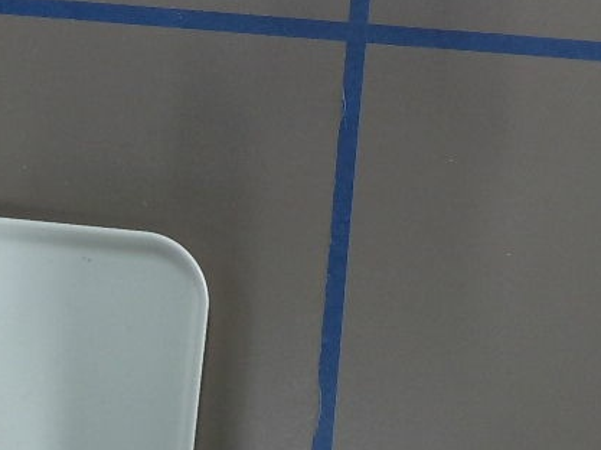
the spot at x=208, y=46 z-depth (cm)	34
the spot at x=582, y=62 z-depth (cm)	34
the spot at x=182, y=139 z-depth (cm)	34
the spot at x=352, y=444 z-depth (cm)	35
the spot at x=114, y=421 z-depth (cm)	34
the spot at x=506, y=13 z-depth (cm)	34
